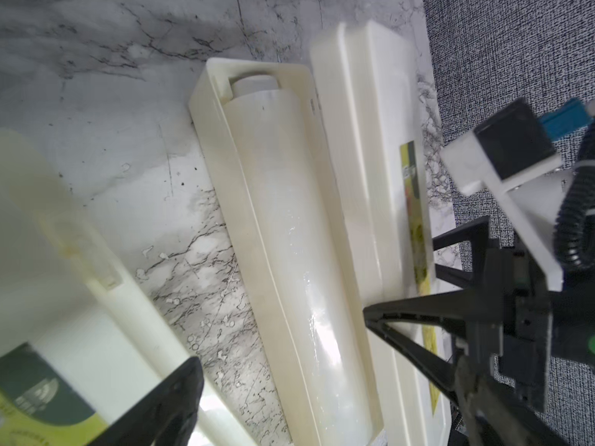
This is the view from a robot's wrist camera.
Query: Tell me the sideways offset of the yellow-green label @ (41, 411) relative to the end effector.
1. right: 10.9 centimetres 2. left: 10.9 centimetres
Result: 2
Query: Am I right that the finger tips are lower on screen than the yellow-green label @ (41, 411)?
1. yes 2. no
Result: 2
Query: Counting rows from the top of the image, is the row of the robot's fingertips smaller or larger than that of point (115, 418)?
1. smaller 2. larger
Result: 1
